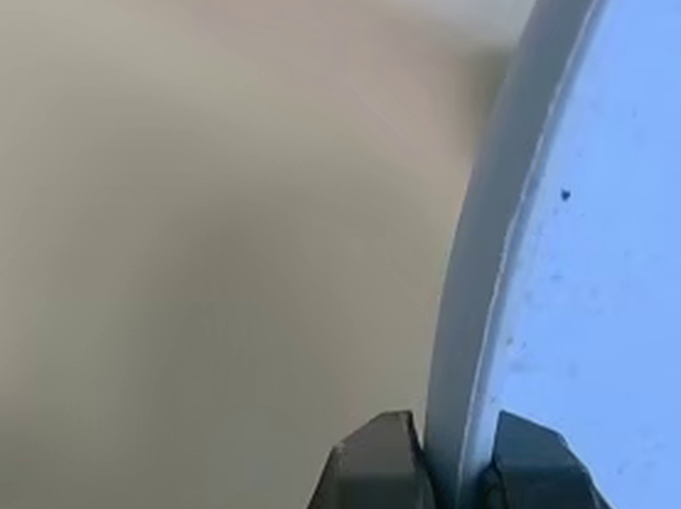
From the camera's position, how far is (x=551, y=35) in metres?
0.084

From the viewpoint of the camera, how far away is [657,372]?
0.122 meters

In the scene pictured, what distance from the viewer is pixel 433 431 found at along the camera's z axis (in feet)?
0.277

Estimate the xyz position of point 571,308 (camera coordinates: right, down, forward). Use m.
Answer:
(0.027, 0.006, 0.111)

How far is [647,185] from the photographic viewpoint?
11.6cm

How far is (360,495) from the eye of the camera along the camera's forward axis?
7.6cm

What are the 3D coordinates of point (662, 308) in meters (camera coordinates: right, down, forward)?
(0.040, 0.007, 0.120)

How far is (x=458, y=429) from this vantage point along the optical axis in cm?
8.0

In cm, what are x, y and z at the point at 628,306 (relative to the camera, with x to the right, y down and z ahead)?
(3.5, 0.6, 11.7)

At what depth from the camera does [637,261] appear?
117 mm

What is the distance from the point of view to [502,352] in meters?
0.080

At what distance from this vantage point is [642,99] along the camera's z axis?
0.372 feet
